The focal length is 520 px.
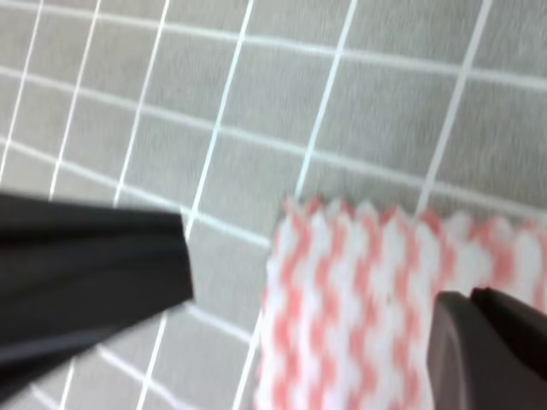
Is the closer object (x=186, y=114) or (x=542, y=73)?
(x=542, y=73)

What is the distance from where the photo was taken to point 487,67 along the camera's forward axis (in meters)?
0.170

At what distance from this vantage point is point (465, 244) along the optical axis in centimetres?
16.9

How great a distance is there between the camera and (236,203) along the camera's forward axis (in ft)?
0.711

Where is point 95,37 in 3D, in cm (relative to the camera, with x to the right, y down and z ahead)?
(-8.6, -9.3, 26.6)

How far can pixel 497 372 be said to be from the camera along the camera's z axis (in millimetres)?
78

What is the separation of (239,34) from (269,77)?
0.083 feet

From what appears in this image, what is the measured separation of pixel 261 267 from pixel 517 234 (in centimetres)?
9.3

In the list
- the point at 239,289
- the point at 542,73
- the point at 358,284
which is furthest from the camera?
the point at 239,289

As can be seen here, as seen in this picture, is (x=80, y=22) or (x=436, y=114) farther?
(x=80, y=22)

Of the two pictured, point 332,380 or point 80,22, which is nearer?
point 332,380

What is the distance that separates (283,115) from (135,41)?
93 millimetres

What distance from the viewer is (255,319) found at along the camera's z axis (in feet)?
0.685

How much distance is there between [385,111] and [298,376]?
0.337 ft

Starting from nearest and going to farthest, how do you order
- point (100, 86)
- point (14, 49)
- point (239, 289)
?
point (239, 289) < point (100, 86) < point (14, 49)

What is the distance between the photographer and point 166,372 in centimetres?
23.0

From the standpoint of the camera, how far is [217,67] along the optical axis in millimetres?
225

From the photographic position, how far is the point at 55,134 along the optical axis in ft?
0.912

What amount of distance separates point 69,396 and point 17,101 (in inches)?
6.48

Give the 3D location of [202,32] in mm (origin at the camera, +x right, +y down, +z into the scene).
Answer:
(-28, -83, 231)

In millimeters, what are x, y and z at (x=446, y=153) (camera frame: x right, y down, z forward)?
(61, -22, 175)

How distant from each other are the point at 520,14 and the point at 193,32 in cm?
13.3

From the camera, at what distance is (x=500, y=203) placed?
166 mm
